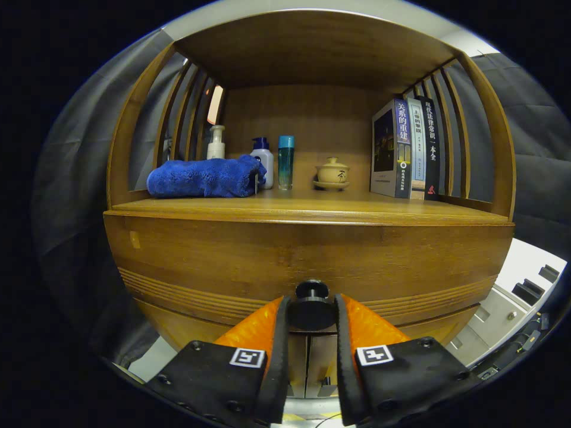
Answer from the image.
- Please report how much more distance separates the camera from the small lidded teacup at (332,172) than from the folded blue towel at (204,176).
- 6.9 inches
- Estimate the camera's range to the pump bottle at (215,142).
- 16.8 inches
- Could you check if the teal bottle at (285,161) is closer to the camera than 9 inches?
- No
